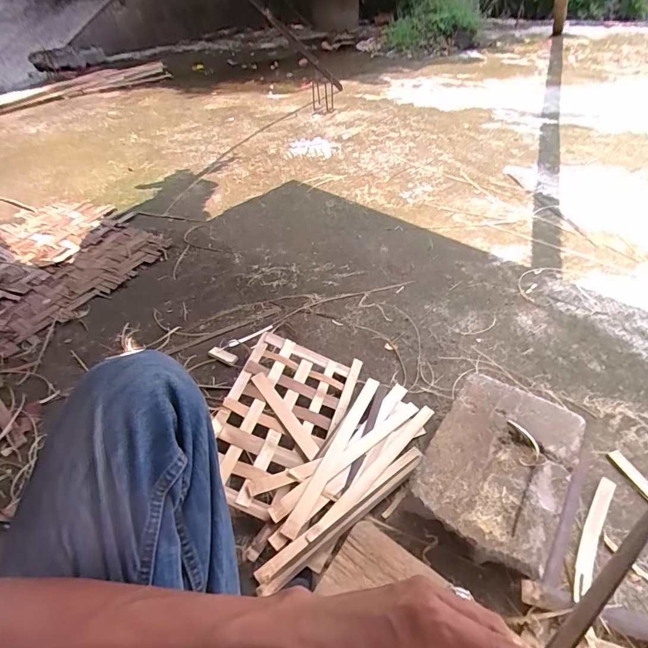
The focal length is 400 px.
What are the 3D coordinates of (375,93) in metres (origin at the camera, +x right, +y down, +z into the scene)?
(0.303, -1.369, 2.383)

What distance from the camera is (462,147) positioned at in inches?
67.85

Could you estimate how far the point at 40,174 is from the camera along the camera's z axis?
5.721ft

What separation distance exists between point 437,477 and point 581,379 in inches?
17.35

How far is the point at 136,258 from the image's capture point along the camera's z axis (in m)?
1.254

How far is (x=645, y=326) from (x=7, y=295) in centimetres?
166.0

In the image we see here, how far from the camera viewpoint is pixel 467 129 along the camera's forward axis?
1847 mm

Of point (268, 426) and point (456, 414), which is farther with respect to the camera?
point (268, 426)

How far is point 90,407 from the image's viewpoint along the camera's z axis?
333 millimetres

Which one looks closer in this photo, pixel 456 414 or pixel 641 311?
pixel 456 414

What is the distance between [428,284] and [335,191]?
2.030 ft

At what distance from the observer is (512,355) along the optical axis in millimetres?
890

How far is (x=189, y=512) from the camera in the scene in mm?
373

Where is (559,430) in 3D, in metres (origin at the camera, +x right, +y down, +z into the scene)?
(0.377, 0.171, 0.643)

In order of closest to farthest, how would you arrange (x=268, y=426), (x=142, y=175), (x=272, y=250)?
1. (x=268, y=426)
2. (x=272, y=250)
3. (x=142, y=175)

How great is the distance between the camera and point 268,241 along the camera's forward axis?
1.305m

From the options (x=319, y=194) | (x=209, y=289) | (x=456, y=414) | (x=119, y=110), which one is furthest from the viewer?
(x=119, y=110)

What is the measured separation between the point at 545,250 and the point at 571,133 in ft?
3.071

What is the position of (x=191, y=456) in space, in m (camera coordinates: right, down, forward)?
(-0.122, 0.122, 0.370)

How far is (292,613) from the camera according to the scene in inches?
11.37

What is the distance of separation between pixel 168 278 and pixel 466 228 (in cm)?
93.8

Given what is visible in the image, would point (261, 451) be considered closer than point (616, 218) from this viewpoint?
Yes

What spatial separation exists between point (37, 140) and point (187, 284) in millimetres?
1602
